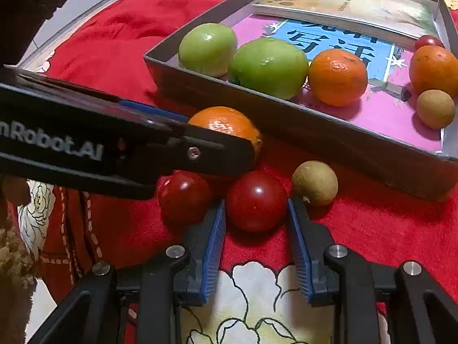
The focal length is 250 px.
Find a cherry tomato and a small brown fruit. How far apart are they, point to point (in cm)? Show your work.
Cherry tomato: pixel (257, 200), depth ≈ 10.9 cm
Small brown fruit: pixel (313, 178), depth ≈ 11.4 cm
Offset across the image ≈ 2.8 cm
Depth offset = 11.4 - 10.9 = 0.5 cm
Distance = √(offset across the image² + depth offset²) = √(2.8² + 0.5²) = 2.8 cm
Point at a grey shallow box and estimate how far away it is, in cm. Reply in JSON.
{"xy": [411, 169], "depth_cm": 10.3}
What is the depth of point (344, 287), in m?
0.061
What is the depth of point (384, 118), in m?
0.145
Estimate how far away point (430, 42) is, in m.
0.163
